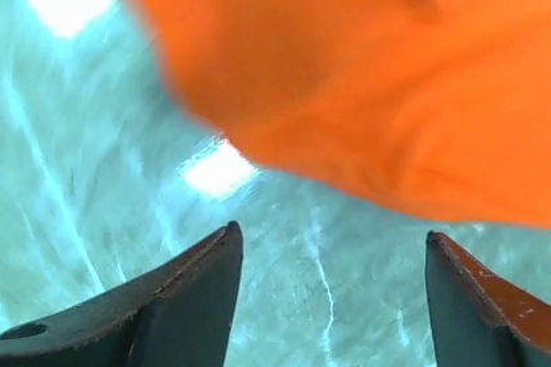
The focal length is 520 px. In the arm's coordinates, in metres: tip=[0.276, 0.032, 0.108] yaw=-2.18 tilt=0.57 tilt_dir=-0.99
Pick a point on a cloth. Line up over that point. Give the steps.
Cloth: at (461, 33)
Spot straight below the gripper: (292, 145)
Gap right in the picture ≈ 0.080 m
Gap up in the picture ≈ 0.050 m
Picture right, in the arm's axes = (cos(yaw), sin(yaw)) = (cos(-2.18), sin(-2.18)) = (-0.572, -0.820)
Picture up, in the arm's axes = (-sin(yaw), cos(yaw)) = (0.820, -0.572)
Move = gap right × picture right + gap up × picture up = 0.080 × (-0.572, -0.820) + 0.050 × (0.820, -0.572) = (-0.005, -0.094) m
Target = tip + move = (0.276, 0.032) + (-0.005, -0.094) = (0.271, -0.062) m
Length of the move = √((-0.005)² + (-0.094)²) = 0.094 m
Already lined up (within 0.02 m)? 0.094 ≥ 0.02, so no
